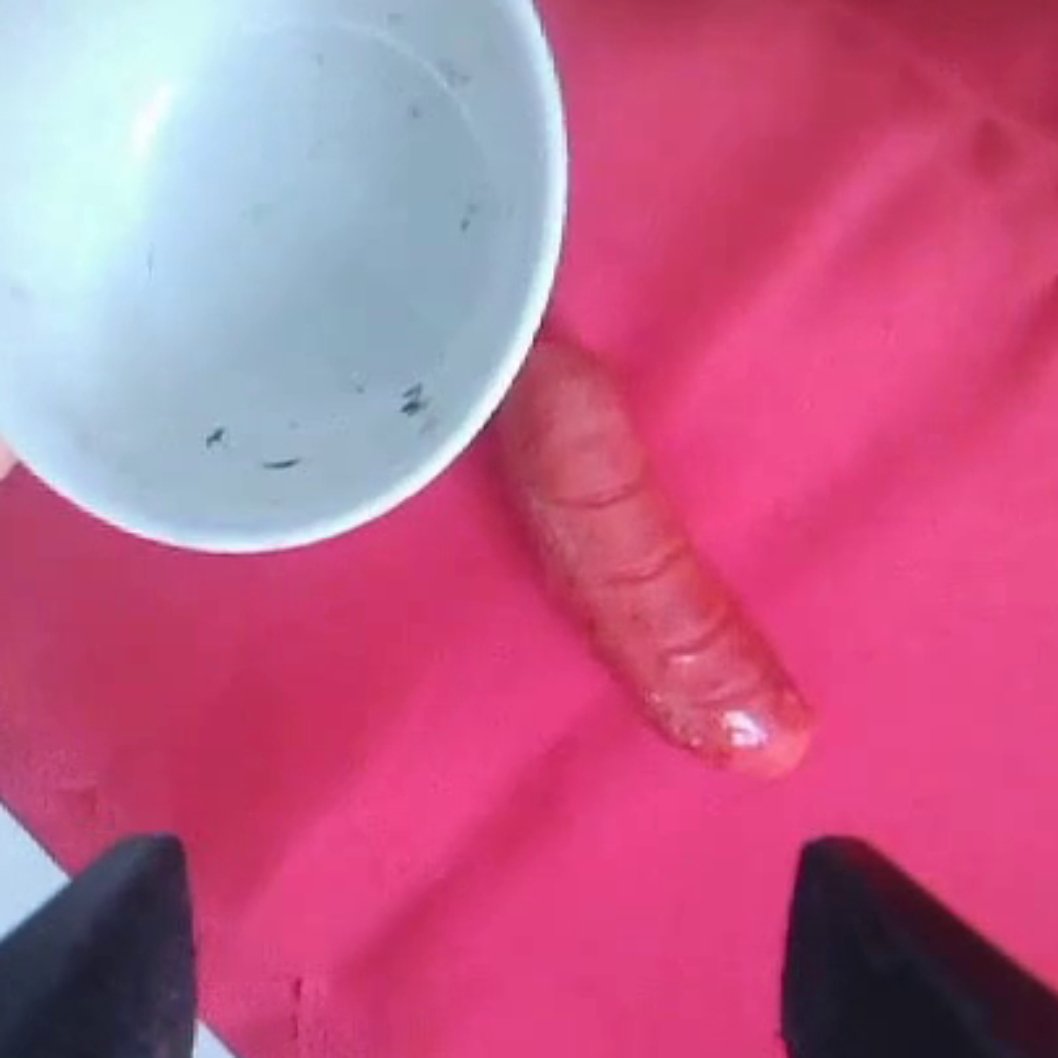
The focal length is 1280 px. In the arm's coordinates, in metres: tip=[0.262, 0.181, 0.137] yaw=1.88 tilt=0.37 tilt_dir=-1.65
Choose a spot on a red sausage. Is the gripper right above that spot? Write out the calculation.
Red sausage: pixel (675, 633)
Going straight down, the gripper lands at: (718, 611)
Gap right in the image ≈ -0.007 m
Gap up in the image ≈ -0.004 m
Image right, in the arm's axes = (cos(yaw), sin(yaw)) = (cos(1.88), sin(1.88)) = (-0.304, 0.953)
Image up, in the arm's axes = (-sin(yaw), cos(yaw)) = (-0.953, -0.304)
Move = gap right × image right + gap up × image up = -0.007 × (-0.304, 0.953) + (-0.004) × (-0.953, -0.304) = (0.006, -0.005) m
New position = tip + move = (0.262, 0.181) + (0.006, -0.005) = (0.268, 0.176) m
Length of the move = √(0.006² + (-0.005)²) = 0.008 m
Lined up (within 0.02 m)? 0.008 < 0.02, so yes
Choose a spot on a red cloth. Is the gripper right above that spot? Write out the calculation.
Red cloth: pixel (946, 280)
Going straight down, the gripper lands at: (718, 611)
Gap right in the image ≈ 0.034 m
Gap up in the image ≈ 0.061 m
Image right, in the arm's axes = (cos(yaw), sin(yaw)) = (cos(1.88), sin(1.88)) = (-0.304, 0.953)
Image up, in the arm's axes = (-sin(yaw), cos(yaw)) = (-0.953, -0.304)
Move = gap right × image right + gap up × image up = 0.034 × (-0.304, 0.953) + 0.061 × (-0.953, -0.304) = (-0.068, 0.014) m
New position = tip + move = (0.262, 0.181) + (-0.068, 0.014) = (0.194, 0.195) m
Length of the move = √((-0.068)² + 0.014²) = 0.069 m
Lined up (within 0.02 m)? 0.069 ≥ 0.02, so no
